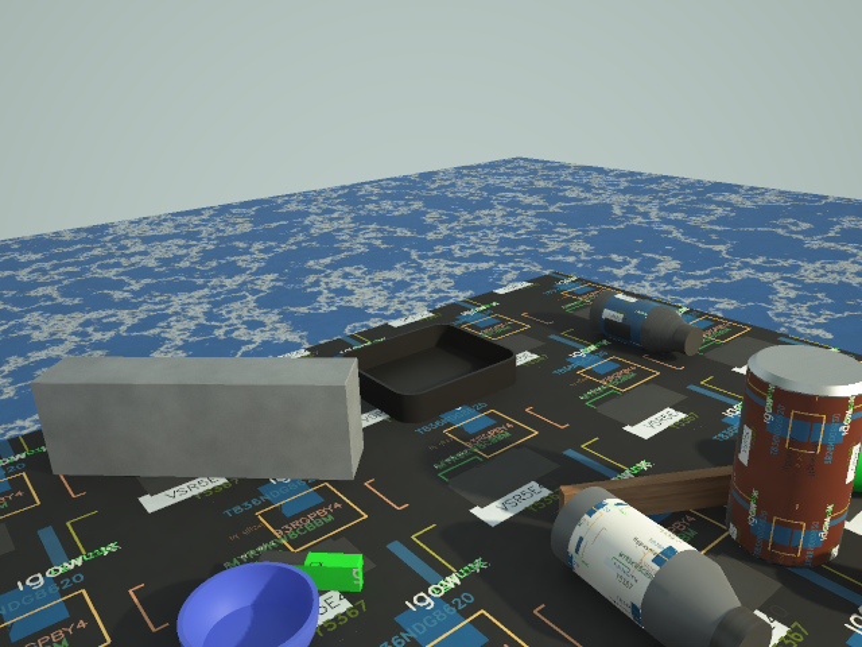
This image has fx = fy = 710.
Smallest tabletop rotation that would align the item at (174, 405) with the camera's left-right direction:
5 deg
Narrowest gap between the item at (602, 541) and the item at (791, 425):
2.4in
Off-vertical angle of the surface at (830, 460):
0 deg
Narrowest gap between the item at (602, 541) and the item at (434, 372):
8.1in
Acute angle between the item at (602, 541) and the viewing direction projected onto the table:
31 deg
